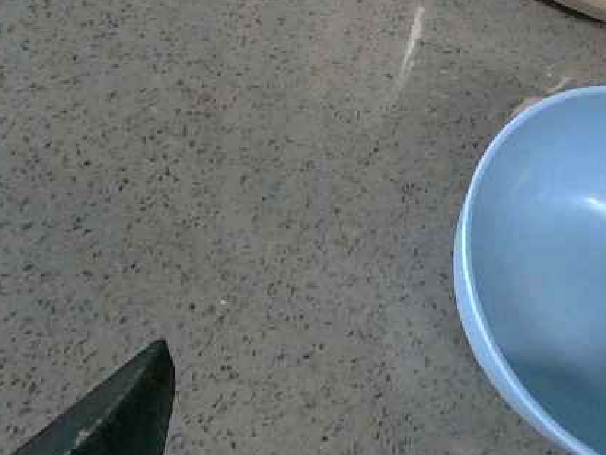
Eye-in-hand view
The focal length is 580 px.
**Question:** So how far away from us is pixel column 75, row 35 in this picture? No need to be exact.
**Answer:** around 0.25 meters

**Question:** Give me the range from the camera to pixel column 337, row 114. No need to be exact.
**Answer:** around 0.25 meters

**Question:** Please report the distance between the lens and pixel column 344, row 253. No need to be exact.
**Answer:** around 0.22 meters

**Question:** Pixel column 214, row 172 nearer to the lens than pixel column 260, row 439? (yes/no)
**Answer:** no

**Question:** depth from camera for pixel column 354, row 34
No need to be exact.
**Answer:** around 0.26 meters

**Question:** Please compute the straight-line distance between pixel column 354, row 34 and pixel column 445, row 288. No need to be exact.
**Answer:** around 0.12 meters

